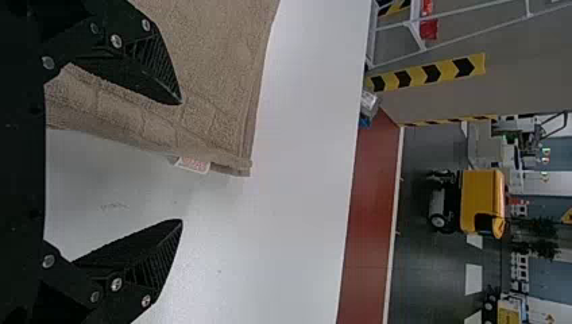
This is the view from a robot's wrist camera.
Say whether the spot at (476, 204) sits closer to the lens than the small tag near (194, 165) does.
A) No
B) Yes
A) No
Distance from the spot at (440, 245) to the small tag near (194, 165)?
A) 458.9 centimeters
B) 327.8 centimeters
A) 458.9 centimeters
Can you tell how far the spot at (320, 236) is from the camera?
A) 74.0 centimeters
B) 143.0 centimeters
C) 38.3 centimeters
C) 38.3 centimeters
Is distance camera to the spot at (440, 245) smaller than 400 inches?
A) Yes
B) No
A) Yes
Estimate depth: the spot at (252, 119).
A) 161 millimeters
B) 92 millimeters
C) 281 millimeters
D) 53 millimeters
C) 281 millimeters
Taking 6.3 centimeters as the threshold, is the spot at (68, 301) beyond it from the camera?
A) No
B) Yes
B) Yes
